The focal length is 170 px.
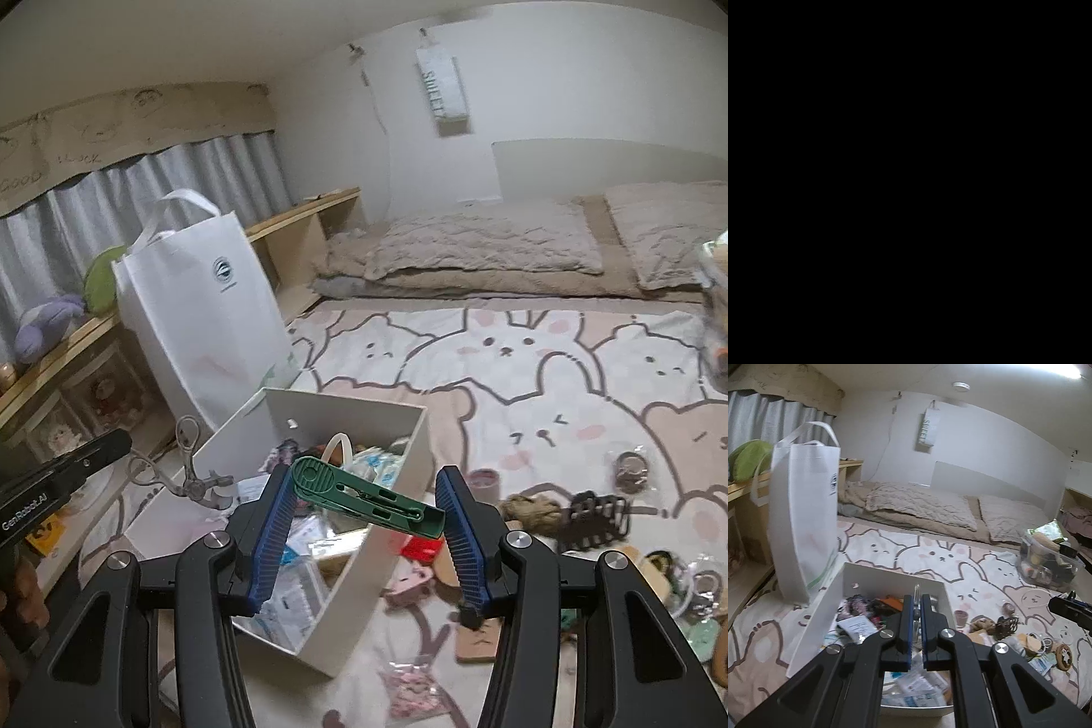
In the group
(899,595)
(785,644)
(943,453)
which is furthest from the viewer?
(943,453)

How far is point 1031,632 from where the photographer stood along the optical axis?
0.41m

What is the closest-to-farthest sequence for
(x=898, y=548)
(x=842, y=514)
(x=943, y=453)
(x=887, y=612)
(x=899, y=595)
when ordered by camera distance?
1. (x=887, y=612)
2. (x=899, y=595)
3. (x=898, y=548)
4. (x=842, y=514)
5. (x=943, y=453)

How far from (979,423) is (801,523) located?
1.39 m

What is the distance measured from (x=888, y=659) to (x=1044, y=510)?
1892 millimetres

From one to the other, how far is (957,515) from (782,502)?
923 mm

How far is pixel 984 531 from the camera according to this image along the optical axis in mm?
1009

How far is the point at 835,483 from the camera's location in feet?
1.26

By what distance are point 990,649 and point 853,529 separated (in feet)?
2.66

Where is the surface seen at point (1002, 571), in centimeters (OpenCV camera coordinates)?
(43.5, 11.7, 72.5)

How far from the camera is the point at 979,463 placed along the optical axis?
117.8 cm

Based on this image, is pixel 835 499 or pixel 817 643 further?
pixel 835 499

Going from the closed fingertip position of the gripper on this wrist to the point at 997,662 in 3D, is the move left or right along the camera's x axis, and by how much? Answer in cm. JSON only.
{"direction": "right", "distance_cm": 3.2}

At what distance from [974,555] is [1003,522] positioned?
1.392ft

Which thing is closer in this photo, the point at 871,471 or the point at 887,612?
the point at 887,612

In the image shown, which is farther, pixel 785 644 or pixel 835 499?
pixel 835 499

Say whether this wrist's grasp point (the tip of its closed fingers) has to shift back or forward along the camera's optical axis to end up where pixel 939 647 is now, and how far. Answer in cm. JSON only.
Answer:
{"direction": "back", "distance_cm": 5.8}

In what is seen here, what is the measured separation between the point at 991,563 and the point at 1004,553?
16.0 centimetres

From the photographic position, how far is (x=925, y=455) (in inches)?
46.63

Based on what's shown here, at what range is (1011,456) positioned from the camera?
1.12 metres

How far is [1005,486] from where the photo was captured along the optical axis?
124.5cm

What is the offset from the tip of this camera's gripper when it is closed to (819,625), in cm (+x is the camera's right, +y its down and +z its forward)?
(-17.5, 10.2, 13.7)

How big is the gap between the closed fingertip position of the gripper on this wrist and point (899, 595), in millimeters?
325

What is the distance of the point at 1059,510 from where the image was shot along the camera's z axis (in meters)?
1.28

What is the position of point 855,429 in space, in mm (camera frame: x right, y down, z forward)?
(-427, -916, 1077)

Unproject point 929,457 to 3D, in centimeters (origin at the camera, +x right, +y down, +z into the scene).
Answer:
(13.9, -67.7, 119.3)

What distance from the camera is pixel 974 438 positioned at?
108.3 centimetres
